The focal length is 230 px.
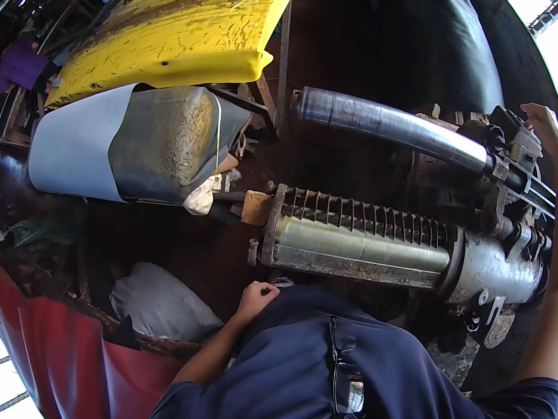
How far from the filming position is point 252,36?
477 millimetres

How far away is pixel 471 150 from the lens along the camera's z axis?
19.4 cm

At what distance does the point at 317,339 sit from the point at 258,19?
73.8 centimetres

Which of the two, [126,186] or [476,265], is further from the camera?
[126,186]

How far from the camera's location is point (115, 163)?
0.50 m

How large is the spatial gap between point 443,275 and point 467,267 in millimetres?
42

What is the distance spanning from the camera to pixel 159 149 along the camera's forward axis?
0.49m

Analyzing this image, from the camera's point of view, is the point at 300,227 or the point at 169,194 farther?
the point at 169,194

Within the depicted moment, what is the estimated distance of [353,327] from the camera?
0.764ft

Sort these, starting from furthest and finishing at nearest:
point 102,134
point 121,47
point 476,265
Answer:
1. point 121,47
2. point 102,134
3. point 476,265

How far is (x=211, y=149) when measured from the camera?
609mm

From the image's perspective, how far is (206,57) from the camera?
498 millimetres

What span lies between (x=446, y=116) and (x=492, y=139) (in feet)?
1.06

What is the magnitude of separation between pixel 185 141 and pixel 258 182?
79.7 cm

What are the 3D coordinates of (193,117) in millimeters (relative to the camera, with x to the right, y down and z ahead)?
(-209, -226, 504)

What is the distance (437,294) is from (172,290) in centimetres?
126.8

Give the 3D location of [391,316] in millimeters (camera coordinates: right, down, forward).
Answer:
(667, 631, 1140)

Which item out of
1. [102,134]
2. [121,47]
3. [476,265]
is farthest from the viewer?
[121,47]

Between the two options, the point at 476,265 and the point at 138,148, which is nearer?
the point at 476,265

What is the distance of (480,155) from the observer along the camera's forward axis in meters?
0.19

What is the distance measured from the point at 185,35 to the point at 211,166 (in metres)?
0.43

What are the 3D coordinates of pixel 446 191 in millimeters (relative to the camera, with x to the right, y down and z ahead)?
(374, -44, 413)

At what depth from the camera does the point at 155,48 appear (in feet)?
1.69
